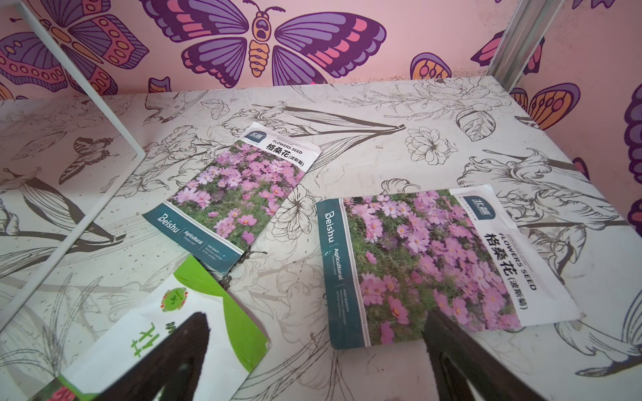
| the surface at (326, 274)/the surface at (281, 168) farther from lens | The surface at (281, 168). |
